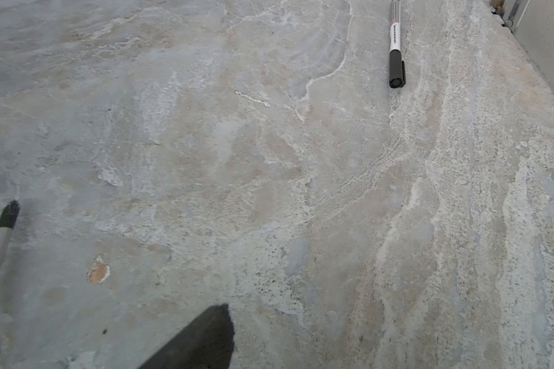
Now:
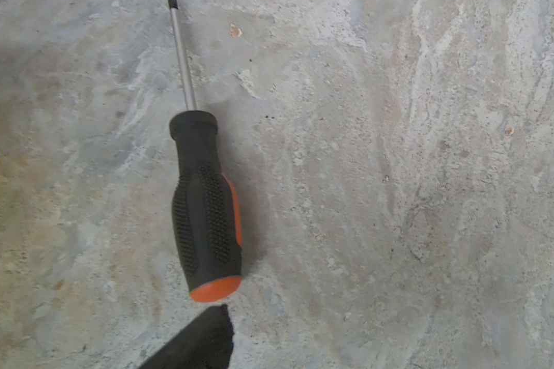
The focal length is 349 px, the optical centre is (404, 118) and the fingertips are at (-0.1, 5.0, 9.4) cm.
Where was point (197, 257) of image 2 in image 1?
out of view
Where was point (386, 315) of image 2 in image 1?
out of view
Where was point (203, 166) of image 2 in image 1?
out of view
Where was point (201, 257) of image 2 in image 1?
out of view
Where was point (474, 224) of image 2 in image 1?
out of view
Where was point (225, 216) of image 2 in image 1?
out of view
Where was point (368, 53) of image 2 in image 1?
[305, 329]
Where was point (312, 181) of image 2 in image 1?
out of view
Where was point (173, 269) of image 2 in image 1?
out of view
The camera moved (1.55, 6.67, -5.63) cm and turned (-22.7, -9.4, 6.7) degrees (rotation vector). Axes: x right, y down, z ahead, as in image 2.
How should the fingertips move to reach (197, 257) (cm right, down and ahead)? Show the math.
Same point in image 1: out of view, so can't triangulate
Estimated depth: about 16.2 cm
Right of the camera: about -9.6 cm
Down from the camera: about 6.0 cm
Offset = (right, down, depth) - fingertips = (-9.6, 6.0, 16.2) - (-0.1, 5.0, 9.4) = (-9.5, 1.0, 6.8) cm
If I closed now, would that point be between the fingertips? no
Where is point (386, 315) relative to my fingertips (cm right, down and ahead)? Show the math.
Same point in image 1: out of view, so can't triangulate
Estimated depth: about 17.9 cm
Right of the camera: about -0.9 cm
Down from the camera: about 9.4 cm
Offset = (right, down, depth) - fingertips = (-0.9, 9.4, 17.9) - (-0.1, 5.0, 9.4) = (-0.8, 4.4, 8.5) cm
If I closed now, would that point be between the fingertips? no
